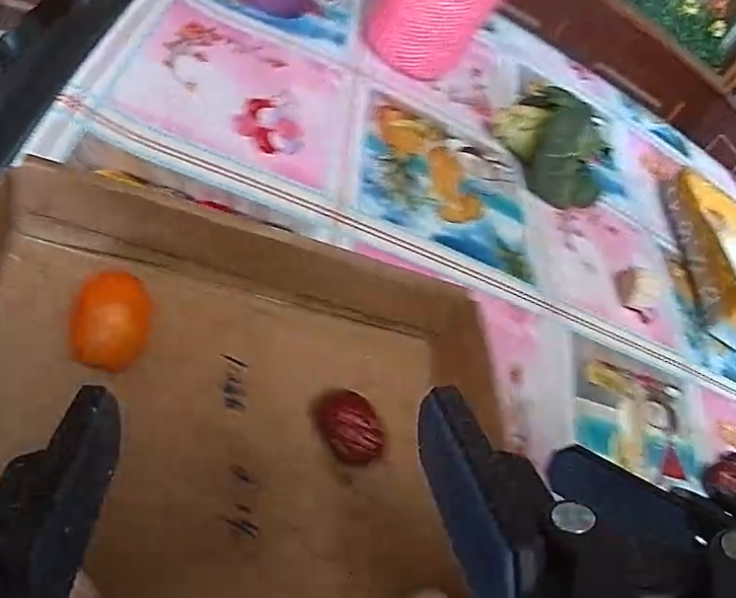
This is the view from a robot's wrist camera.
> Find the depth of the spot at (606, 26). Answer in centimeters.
approx. 123.5 cm
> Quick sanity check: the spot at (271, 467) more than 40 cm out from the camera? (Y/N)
N
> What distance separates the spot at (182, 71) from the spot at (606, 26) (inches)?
approx. 48.8 in
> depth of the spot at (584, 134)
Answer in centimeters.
approx. 43.0 cm
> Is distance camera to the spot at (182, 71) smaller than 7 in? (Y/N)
N
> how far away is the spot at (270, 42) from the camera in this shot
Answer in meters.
approx. 0.377 m
